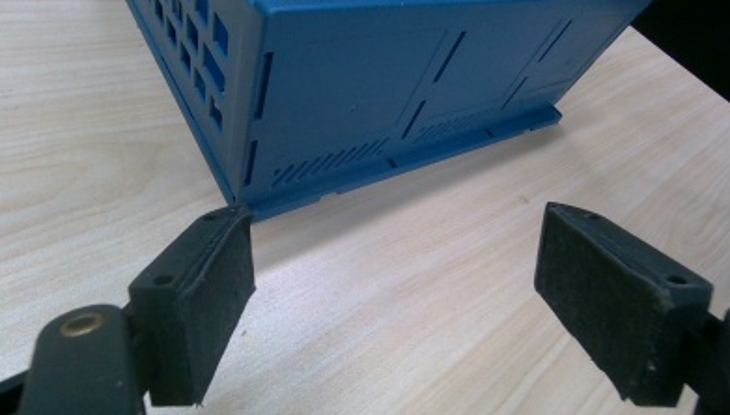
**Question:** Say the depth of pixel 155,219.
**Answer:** 15.9 centimetres.

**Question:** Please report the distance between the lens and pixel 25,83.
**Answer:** 17.2 centimetres.

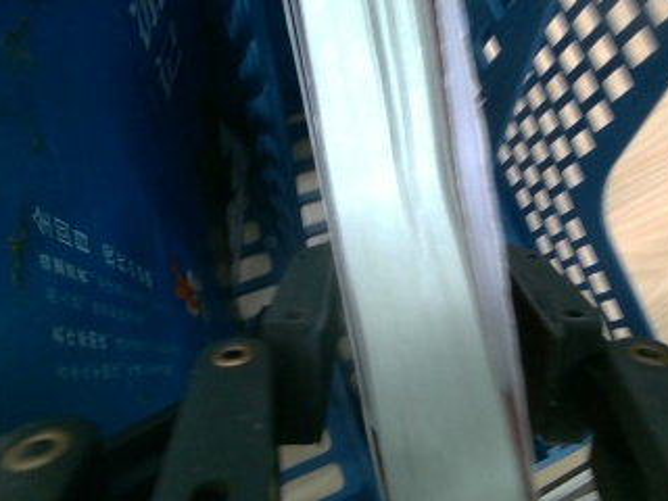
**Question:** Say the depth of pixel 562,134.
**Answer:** 25.0 centimetres.

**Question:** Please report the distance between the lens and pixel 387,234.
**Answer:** 7.1 centimetres.

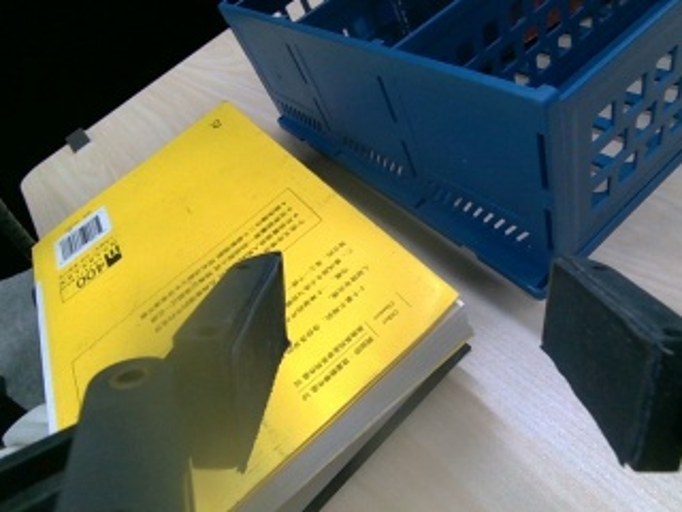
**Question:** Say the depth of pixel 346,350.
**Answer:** 15.5 centimetres.

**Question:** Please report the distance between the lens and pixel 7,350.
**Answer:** 162.5 centimetres.

